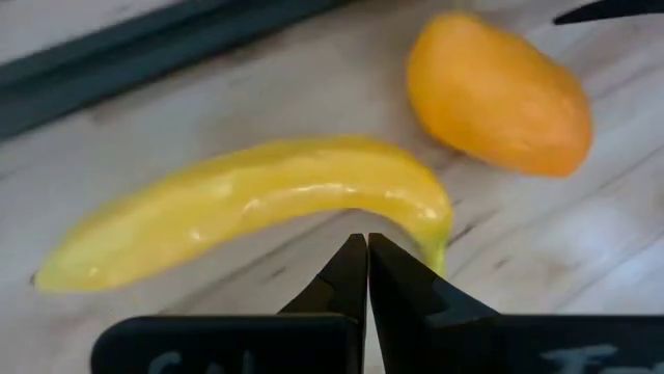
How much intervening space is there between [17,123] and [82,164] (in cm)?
2.5

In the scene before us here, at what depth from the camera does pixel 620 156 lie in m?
0.24

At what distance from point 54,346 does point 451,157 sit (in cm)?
22.2

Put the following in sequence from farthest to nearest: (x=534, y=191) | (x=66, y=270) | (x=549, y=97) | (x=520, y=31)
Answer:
(x=534, y=191) → (x=520, y=31) → (x=549, y=97) → (x=66, y=270)

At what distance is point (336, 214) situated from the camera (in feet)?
0.60

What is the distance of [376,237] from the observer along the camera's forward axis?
0.335 feet

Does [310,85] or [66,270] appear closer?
[66,270]

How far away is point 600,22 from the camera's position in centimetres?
22.1

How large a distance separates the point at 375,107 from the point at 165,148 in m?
0.11

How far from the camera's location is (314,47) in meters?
0.17

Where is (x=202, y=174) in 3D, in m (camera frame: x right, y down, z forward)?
(-0.049, -0.006, 0.125)

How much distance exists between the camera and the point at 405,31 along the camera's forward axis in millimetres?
180

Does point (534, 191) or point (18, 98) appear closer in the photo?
point (18, 98)

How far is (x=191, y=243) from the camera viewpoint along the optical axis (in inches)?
5.00

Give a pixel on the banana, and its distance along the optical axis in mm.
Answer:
(249, 203), 127 mm

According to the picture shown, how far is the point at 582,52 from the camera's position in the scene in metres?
0.22

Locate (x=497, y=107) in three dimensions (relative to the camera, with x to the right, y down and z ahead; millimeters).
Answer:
(71, -36, 146)
